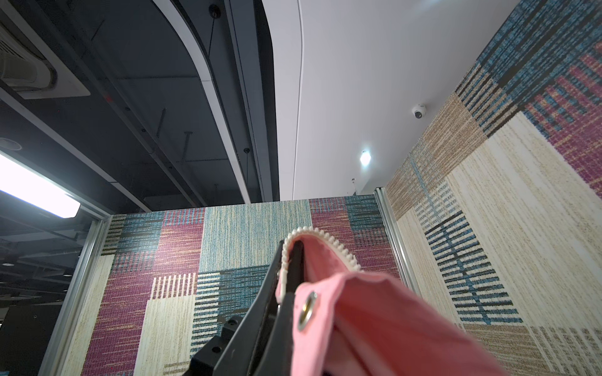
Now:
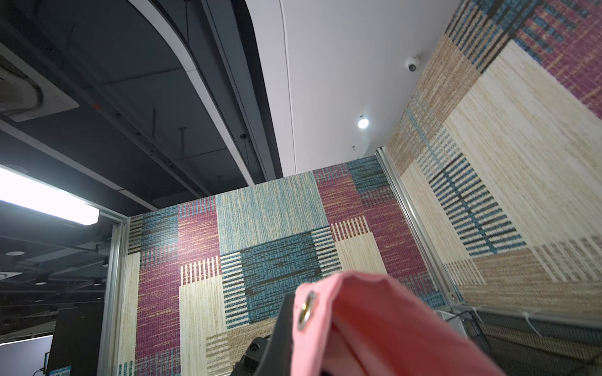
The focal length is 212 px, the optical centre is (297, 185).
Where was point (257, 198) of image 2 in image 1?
[248, 218]
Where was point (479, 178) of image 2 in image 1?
[477, 240]
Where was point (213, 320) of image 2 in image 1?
[177, 346]
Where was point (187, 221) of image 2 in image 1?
[170, 230]
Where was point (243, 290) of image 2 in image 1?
[215, 316]
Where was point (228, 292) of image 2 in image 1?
[199, 316]
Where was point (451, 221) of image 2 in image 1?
[444, 278]
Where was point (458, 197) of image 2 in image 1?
[454, 256]
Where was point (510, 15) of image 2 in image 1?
[520, 88]
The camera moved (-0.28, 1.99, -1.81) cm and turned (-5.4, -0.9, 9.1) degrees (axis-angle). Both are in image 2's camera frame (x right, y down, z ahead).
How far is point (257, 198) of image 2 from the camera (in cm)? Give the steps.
Same point in image 1: (248, 218)
Lens distortion: small
Without the rotation = (248, 218) rotated by (5.4, 0.9, -9.1) degrees = (256, 205)
Parallax in y = 205 - 198 = 7 px, too small to triangulate
Depth ≈ 81.9 cm
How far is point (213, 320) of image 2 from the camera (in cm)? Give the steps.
Same point in image 1: (177, 346)
Lens distortion: small, but non-square pixels can throw off triangulation
Depth ≈ 66.5 cm
